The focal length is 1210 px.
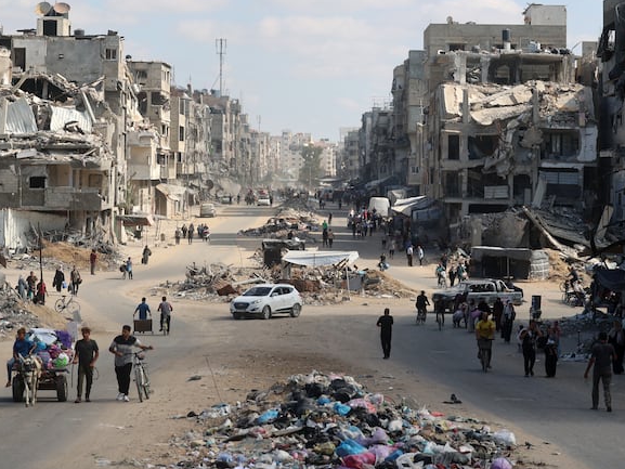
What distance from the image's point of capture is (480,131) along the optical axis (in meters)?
77.8

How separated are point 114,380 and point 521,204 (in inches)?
2005

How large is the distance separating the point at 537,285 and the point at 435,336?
68.0 feet

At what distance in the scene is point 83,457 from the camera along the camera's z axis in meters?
16.7

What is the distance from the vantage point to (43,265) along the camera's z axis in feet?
201

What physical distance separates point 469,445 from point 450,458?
1.13 meters

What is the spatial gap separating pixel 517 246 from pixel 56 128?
30.6 metres

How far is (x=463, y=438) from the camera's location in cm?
1761

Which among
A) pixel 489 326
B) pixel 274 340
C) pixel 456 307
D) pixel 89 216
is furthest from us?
pixel 89 216

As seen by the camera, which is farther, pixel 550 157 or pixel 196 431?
pixel 550 157

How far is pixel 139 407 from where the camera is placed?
22.0 metres

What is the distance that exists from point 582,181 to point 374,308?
26.8 meters

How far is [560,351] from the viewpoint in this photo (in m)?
34.2

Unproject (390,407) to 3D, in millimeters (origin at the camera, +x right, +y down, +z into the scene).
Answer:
(1259, 2796, 19544)

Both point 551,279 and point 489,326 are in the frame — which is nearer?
point 489,326

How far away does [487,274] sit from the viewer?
61998 millimetres

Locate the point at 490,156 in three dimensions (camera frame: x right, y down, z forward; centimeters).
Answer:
(1133, -498, 7698)

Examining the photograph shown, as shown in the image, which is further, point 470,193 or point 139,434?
point 470,193

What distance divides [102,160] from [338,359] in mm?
43561

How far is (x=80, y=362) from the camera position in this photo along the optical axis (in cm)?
2210

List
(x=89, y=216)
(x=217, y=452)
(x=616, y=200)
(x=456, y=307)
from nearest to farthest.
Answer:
1. (x=217, y=452)
2. (x=456, y=307)
3. (x=616, y=200)
4. (x=89, y=216)

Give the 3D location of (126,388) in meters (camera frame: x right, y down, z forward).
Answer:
(-3.48, 2.87, 22.59)

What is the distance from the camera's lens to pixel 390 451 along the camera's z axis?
16357mm
